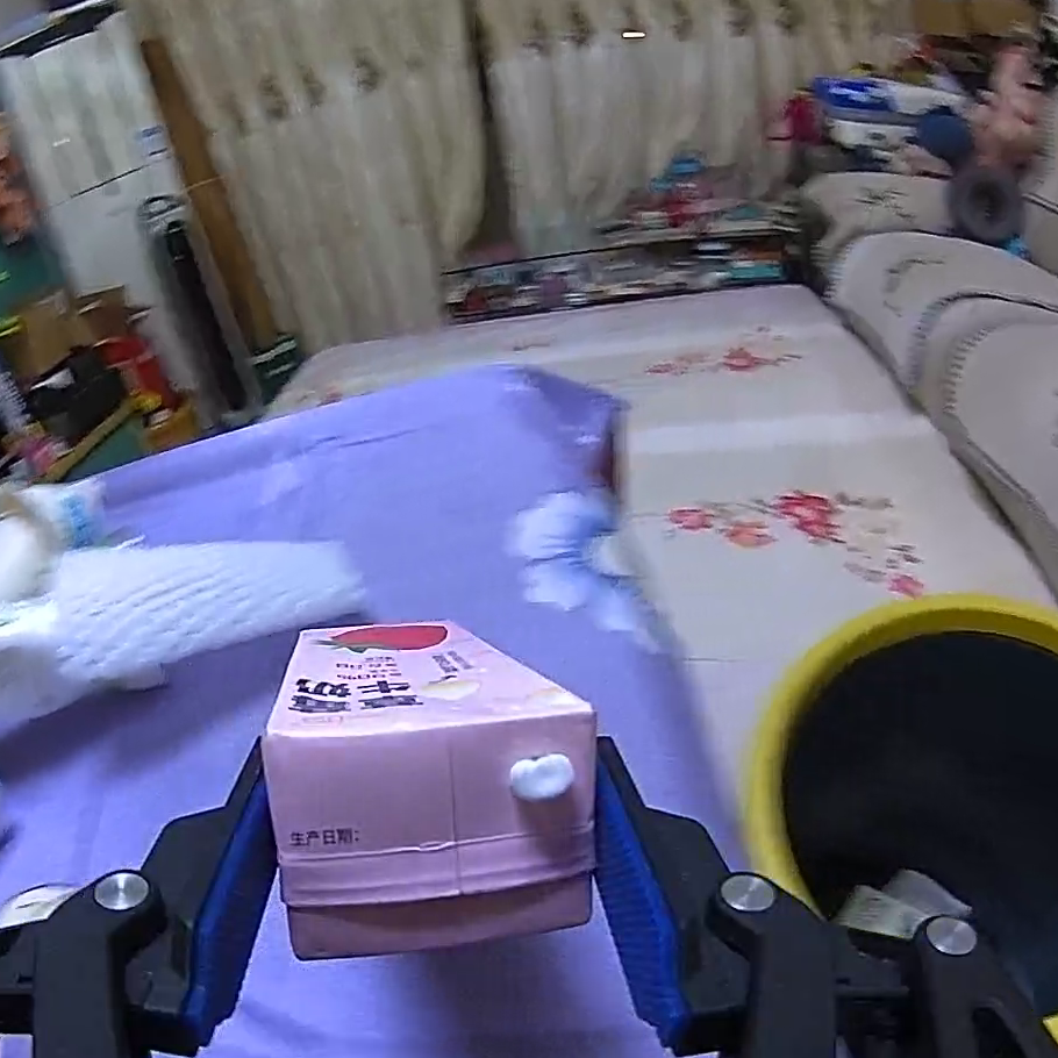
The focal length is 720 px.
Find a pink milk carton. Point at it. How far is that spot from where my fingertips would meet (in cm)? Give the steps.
Where the fingertips would meet: pixel (438, 777), depth ≈ 12.9 cm
Pink milk carton: pixel (428, 785), depth ≈ 10.0 cm
Forward = object depth - fingertip depth = 10.0 - 12.9 = -2.9 cm
Right of the fingertips ≈ -0.2 cm
Down from the fingertips ≈ -0.7 cm
Distance = √(forward² + right² + down²) = √((-2.9)² + (-0.2)² + (-0.7)²) = 3.0 cm
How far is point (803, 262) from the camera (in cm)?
194.3
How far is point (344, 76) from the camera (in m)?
2.175
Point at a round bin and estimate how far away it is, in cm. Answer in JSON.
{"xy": [986, 808], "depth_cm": 30.5}
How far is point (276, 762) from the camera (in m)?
0.099
